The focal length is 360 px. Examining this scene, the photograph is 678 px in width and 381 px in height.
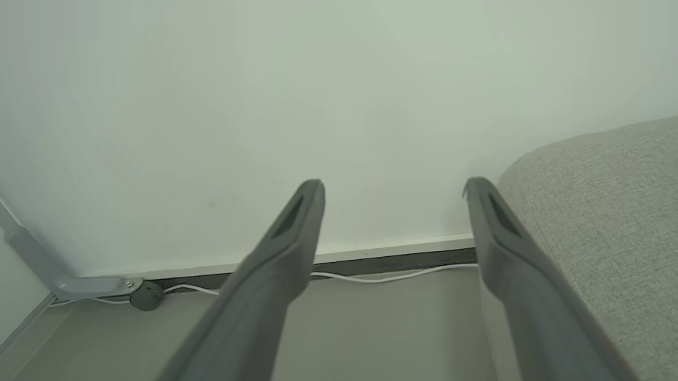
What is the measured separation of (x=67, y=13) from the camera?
1.790 ft

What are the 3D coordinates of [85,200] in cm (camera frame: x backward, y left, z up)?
(-76.3, 49.1, -1.8)

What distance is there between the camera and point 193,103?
23.56 inches

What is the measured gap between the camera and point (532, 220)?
312 millimetres

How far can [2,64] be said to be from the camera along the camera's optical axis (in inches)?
24.19

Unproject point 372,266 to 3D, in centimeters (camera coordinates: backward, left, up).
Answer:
(-72.4, -6.6, -14.9)

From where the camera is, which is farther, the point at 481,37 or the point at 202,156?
the point at 202,156

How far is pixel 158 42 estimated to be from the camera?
1.800 ft

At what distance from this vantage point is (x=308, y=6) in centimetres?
48.0

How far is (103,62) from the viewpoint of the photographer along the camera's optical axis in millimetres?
584

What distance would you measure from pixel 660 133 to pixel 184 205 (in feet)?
2.420

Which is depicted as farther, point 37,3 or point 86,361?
point 86,361

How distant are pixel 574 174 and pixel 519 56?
0.234 meters

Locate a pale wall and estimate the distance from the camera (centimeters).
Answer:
(354, 44), 49.9 centimeters

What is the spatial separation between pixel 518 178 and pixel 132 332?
0.801 metres

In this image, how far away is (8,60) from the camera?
0.608 m

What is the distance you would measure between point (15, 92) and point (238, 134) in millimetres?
382

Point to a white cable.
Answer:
[372, 281]

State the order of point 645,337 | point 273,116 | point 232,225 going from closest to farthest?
point 645,337, point 273,116, point 232,225
